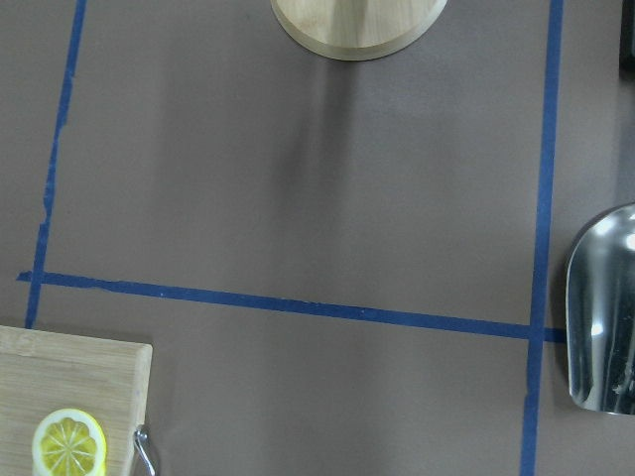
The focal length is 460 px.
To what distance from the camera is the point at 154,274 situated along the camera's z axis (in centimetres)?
37.7

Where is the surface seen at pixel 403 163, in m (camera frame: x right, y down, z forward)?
(0.067, -0.058, 0.360)

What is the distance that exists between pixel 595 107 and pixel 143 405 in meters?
0.418

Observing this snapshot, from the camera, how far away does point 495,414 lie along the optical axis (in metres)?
0.336

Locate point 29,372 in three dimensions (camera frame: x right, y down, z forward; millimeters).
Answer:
(-231, 109, 365)

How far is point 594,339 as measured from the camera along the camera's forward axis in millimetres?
314

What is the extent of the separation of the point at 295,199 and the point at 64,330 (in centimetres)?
22.1

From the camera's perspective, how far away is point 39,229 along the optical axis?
0.393m

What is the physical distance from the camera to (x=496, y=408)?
0.336m

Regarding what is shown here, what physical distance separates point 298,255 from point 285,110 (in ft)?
0.393

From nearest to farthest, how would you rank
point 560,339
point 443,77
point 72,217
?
point 560,339 → point 443,77 → point 72,217

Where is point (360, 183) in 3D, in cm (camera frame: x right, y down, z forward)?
(3.4, -4.2, 36.3)

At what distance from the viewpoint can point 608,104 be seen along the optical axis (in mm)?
345

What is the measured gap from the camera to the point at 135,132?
390mm

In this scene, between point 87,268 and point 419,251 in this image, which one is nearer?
point 419,251

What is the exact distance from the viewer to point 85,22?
406 mm

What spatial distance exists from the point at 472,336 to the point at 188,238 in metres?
0.237

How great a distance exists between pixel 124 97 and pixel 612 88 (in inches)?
15.50

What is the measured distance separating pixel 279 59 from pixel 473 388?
30.2cm

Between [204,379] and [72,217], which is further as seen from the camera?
[72,217]

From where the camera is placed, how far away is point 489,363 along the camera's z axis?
33.9 centimetres

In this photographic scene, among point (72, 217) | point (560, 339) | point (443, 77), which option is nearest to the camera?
point (560, 339)

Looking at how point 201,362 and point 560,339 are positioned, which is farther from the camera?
point 201,362
